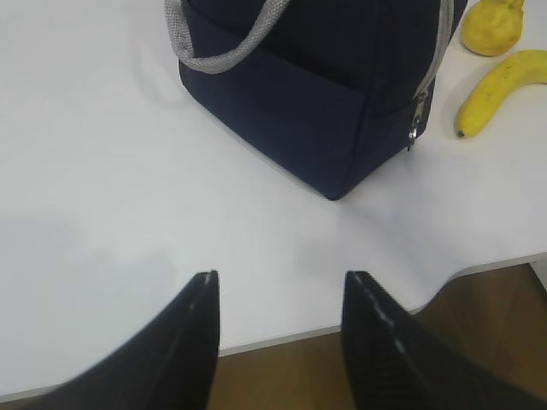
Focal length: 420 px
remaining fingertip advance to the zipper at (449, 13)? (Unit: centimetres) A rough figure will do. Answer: Looks like 22 cm.
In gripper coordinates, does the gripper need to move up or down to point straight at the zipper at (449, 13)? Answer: For pointing at the zipper at (449, 13), the required vertical shift in the gripper's frame is up.
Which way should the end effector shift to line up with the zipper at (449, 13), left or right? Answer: I'm going with right.
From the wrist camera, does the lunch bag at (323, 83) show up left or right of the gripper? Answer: Right!
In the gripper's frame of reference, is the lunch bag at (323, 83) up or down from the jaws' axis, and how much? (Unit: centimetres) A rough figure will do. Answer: The up/down move of the end effector in its own frame that lines it up with the lunch bag at (323, 83) is 4 cm up.
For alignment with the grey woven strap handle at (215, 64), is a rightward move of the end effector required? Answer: no
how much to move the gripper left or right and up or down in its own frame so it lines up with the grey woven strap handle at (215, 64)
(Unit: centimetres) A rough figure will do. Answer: It's 5 cm to the left and 5 cm up.
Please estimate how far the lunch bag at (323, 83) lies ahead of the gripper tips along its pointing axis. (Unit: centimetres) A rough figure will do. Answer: About 22 cm.
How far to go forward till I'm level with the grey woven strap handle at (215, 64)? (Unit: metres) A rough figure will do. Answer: It's 0.23 m.
